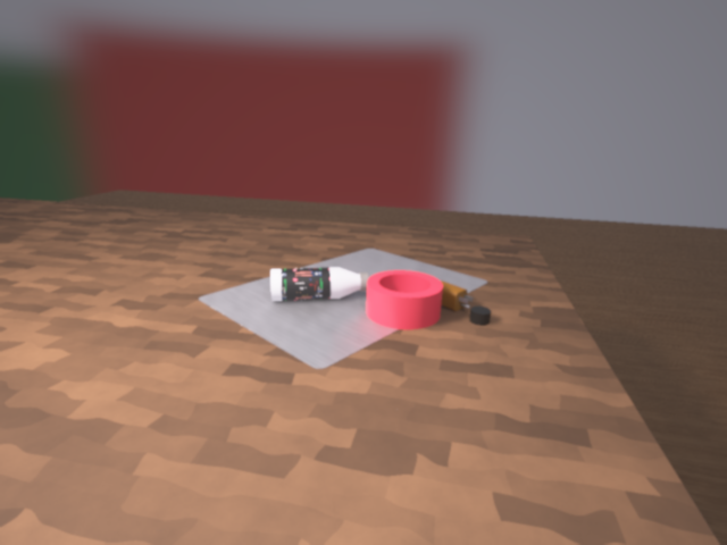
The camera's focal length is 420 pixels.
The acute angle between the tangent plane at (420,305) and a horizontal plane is 90 deg.
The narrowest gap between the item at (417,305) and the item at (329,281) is 1.4 cm.
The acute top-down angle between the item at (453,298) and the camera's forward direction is 42 deg.
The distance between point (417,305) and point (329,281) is 15.0 cm.
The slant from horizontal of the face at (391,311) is 90 deg.
